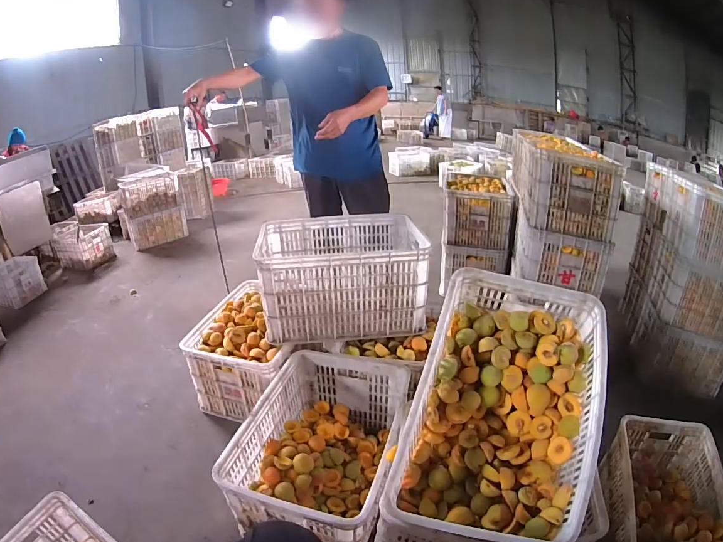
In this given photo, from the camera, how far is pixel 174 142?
4151 millimetres

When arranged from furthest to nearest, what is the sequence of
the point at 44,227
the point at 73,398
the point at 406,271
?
the point at 44,227
the point at 73,398
the point at 406,271

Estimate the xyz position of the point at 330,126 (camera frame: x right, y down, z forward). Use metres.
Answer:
(-0.094, -0.487, 1.235)

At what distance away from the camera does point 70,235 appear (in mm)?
2736

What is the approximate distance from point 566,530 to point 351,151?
1.404m

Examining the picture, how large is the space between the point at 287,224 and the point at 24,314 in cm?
223.2

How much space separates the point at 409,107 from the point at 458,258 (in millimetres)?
9834

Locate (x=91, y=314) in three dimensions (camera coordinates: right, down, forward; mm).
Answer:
(-1621, 235, 1907)

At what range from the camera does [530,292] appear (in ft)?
2.506

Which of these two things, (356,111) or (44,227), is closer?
(356,111)

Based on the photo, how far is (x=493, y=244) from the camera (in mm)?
1818

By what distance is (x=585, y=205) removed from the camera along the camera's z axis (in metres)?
1.150

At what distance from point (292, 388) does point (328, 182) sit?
850 millimetres

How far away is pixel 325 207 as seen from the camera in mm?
1607

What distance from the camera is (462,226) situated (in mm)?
1804

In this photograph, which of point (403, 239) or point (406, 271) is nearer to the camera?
point (406, 271)

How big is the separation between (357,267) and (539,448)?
678 millimetres

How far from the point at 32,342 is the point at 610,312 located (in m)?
3.343

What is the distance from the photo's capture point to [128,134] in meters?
3.657

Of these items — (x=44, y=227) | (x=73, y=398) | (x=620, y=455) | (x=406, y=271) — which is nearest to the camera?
(x=620, y=455)

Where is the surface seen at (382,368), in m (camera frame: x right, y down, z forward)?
(0.063, 0.273, 1.067)

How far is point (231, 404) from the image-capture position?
118.7 cm

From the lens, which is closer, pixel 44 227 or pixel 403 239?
pixel 403 239
